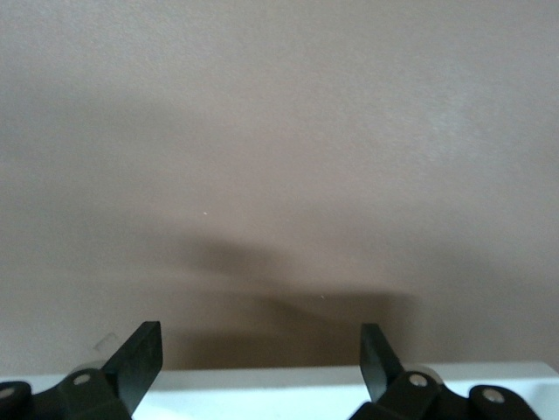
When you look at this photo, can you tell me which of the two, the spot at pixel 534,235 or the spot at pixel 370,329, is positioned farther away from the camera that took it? spot at pixel 534,235
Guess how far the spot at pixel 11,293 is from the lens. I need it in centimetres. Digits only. 22.4
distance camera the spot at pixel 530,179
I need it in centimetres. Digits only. 21.2
